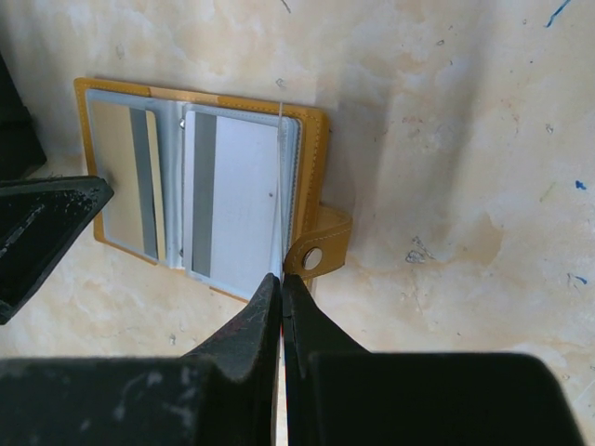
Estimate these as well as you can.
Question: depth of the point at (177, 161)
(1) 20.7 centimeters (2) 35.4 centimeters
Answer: (1)

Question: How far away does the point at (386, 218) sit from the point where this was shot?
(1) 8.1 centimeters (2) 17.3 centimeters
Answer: (2)

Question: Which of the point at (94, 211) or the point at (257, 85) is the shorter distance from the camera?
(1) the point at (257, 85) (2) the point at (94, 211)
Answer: (1)

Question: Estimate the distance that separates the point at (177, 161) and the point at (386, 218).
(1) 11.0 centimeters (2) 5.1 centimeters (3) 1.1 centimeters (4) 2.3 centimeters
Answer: (1)

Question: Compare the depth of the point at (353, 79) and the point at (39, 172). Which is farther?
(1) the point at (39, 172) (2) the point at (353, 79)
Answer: (1)

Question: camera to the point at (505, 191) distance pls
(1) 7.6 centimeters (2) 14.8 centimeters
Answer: (2)

